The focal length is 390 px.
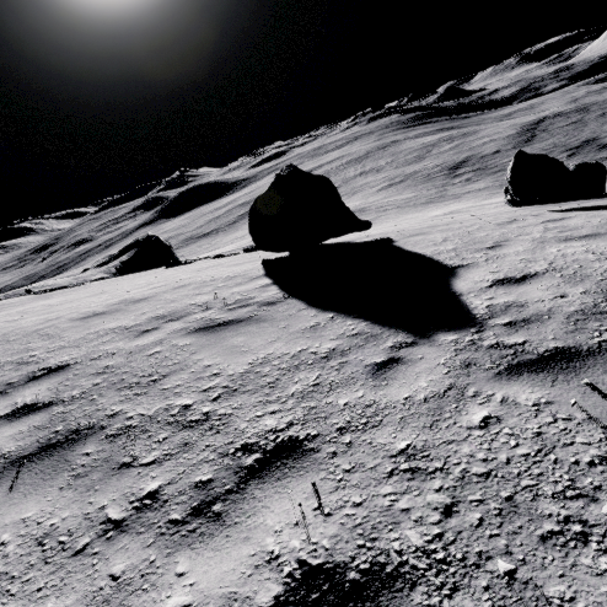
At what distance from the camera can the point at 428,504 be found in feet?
7.32

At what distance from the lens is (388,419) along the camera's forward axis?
116 inches

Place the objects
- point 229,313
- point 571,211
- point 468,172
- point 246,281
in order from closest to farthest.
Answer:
point 229,313, point 246,281, point 571,211, point 468,172

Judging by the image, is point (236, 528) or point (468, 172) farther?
point (468, 172)

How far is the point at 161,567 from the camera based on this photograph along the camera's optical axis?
90.2 inches

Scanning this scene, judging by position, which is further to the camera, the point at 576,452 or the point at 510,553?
the point at 576,452

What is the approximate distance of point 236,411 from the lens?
3.58m

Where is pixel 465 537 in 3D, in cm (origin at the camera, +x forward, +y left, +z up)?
(202, -80, -114)

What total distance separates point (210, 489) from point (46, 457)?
1807 millimetres

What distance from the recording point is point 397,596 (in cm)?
186

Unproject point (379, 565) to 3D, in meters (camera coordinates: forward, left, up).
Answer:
(2.00, -0.37, -1.25)

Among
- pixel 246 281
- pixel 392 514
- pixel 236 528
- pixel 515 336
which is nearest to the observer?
pixel 392 514

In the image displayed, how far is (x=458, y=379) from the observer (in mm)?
3206

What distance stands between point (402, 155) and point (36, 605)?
69.0 metres

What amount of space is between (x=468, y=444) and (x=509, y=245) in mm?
5051

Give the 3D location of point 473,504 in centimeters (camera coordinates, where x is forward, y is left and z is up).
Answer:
(217, -90, -106)

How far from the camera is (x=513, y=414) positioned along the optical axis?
2.68 metres

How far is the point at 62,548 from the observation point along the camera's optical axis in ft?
8.51

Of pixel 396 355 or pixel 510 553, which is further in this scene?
pixel 396 355

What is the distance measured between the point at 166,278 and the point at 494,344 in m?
10.1

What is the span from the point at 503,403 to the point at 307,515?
154 cm

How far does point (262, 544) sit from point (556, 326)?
307 cm

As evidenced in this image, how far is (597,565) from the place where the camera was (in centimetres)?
177
